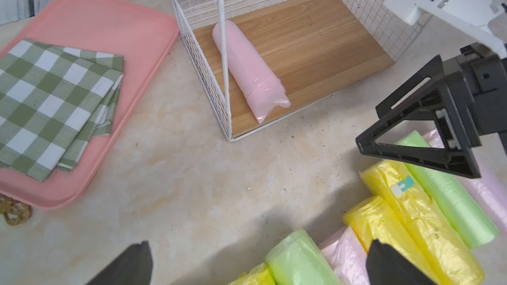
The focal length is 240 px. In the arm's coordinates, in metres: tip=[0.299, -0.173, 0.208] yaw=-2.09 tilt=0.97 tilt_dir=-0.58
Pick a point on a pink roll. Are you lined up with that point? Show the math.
Pink roll: at (259, 84)
Where the gripper would land if lowered vertically: (239, 253)
Gap right in the image ≈ 0.020 m
Gap up in the image ≈ 0.174 m
Image right, in the arm's axes = (cos(yaw), sin(yaw)) = (cos(-2.09), sin(-2.09)) = (-0.496, -0.868)
Image up, in the arm's axes = (-sin(yaw), cos(yaw)) = (0.868, -0.496)
Move = gap right · image right + gap up · image up = 0.020 · (-0.496, -0.868) + 0.174 · (0.868, -0.496) = (0.141, -0.104) m
Goal = tip + move = (0.299, -0.173) + (0.141, -0.104) = (0.440, -0.277) m
Distance to move = √(0.141² + (-0.104)²) = 0.175 m
Lined up (within 0.02 m)? 0.175 ≥ 0.02, so no
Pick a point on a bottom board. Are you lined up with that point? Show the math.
Bottom board: at (309, 38)
Where the gripper would land if lowered vertically: (239, 253)
Gap right in the image ≈ 0.108 m
Gap up in the image ≈ 0.290 m
Image right, in the arm's axes = (cos(yaw), sin(yaw)) = (cos(-2.09), sin(-2.09)) = (-0.496, -0.868)
Image up, in the arm's axes = (-sin(yaw), cos(yaw)) = (0.868, -0.496)
Move = gap right · image right + gap up · image up = 0.108 · (-0.496, -0.868) + 0.290 · (0.868, -0.496) = (0.198, -0.238) m
Goal = tip + move = (0.299, -0.173) + (0.198, -0.238) = (0.497, -0.411) m
Distance to move = √(0.198² + (-0.238)²) = 0.310 m
Lined up (within 0.02 m)? 0.310 ≥ 0.02, so no
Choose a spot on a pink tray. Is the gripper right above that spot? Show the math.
Pink tray: at (86, 19)
Where the gripper would land if lowered vertically: (239, 253)
Gap right in the image ≈ -0.253 m
Gap up in the image ≈ 0.312 m
Image right, in the arm's axes = (cos(yaw), sin(yaw)) = (cos(-2.09), sin(-2.09)) = (-0.496, -0.868)
Image up, in the arm's axes = (-sin(yaw), cos(yaw)) = (0.868, -0.496)
Move = gap right · image right + gap up · image up = -0.253 · (-0.496, -0.868) + 0.312 · (0.868, -0.496) = (0.396, 0.065) m
Goal = tip + move = (0.299, -0.173) + (0.396, 0.065) = (0.695, -0.108) m
Distance to move = √(0.396² + 0.065²) = 0.401 m
Lined up (within 0.02 m)? 0.401 ≥ 0.02, so no
